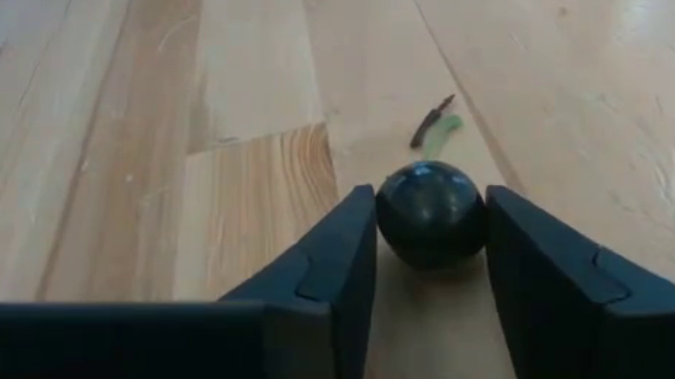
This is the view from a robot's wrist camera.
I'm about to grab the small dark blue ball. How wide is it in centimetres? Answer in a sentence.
Measured across, the small dark blue ball comes to 2.3 centimeters.

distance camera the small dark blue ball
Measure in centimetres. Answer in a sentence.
The small dark blue ball is at a depth of 10.1 centimeters.

